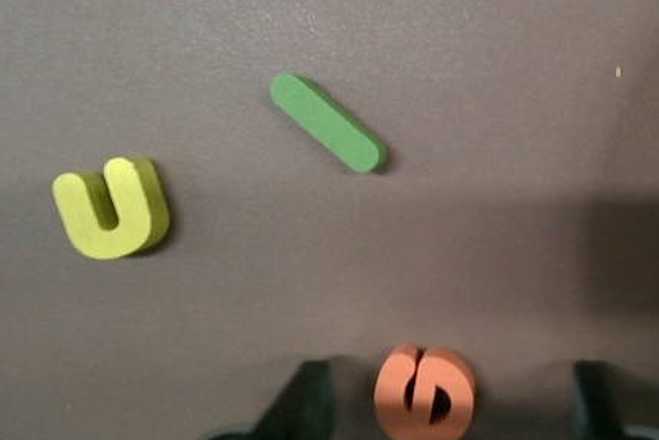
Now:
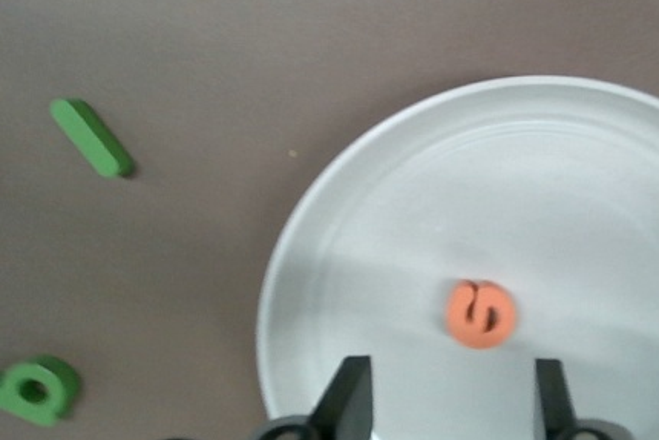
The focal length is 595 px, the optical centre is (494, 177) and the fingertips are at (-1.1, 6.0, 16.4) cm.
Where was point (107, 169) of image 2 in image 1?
[363, 161]
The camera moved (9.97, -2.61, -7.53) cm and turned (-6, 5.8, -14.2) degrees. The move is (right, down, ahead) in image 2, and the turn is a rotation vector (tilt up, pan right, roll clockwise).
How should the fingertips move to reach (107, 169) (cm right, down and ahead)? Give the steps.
In image 1: (363, 161)
Lens distortion: small
Without the rotation = (363, 161) rotated by (6, -5.8, 14.2) degrees = (313, 57)
Shift in x = 313 − 107 = 206 px
Pixels from centre = 313 − 494 = -181 px
Depth = (focal length × move right − pixels from centre × move ahead) / shift = (595 × 9.97 − (-181) × (-7.53)) / 206 = (5932.15 − 1362.93) / 206 = 4569.22 / 206 = 22.2 cm
Right of the camera ≈ -14.6 cm
Down from the camera ≈ -0.3 cm
From the fingertips = (right, down, depth) − fingertips = (-14.6, -0.3, 22.2) − (-1.1, 6.0, 16.4) = (-13.5, -6.3, 5.8) cm
Is that point where the fingertips would close? no
